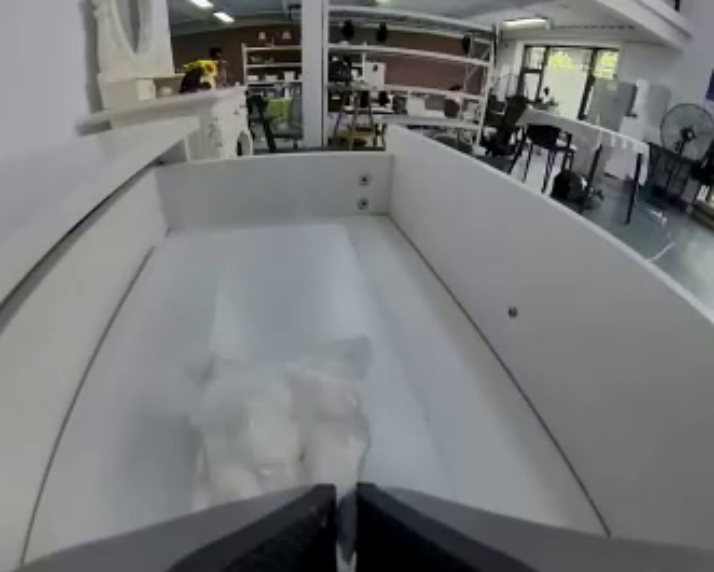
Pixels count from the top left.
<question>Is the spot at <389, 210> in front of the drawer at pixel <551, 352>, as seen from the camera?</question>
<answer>nope</answer>
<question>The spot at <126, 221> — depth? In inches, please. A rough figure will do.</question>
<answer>Close to 10 in.</answer>
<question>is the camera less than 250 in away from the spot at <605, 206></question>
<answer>yep</answer>
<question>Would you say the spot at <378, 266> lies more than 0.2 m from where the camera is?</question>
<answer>yep</answer>
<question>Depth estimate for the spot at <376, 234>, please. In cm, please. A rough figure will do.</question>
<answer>I'd say 39 cm.</answer>
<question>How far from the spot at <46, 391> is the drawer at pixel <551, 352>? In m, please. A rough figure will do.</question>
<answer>Straight line: 0.29 m.</answer>
